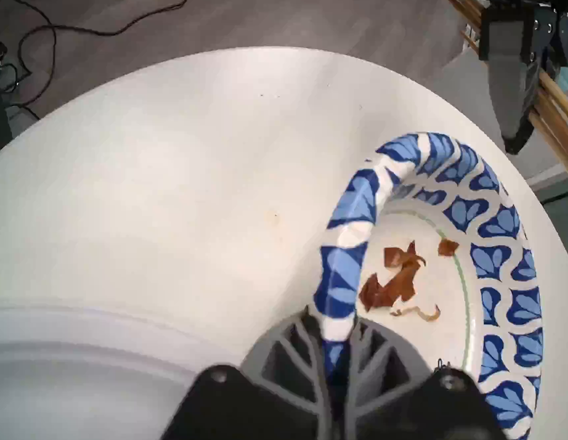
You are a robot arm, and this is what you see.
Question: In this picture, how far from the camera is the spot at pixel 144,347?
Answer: roughly 13.1 centimeters

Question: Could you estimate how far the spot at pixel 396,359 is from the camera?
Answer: roughly 8.2 centimeters

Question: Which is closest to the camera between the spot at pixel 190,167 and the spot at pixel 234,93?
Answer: the spot at pixel 190,167

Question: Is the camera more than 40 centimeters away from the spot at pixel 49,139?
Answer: no

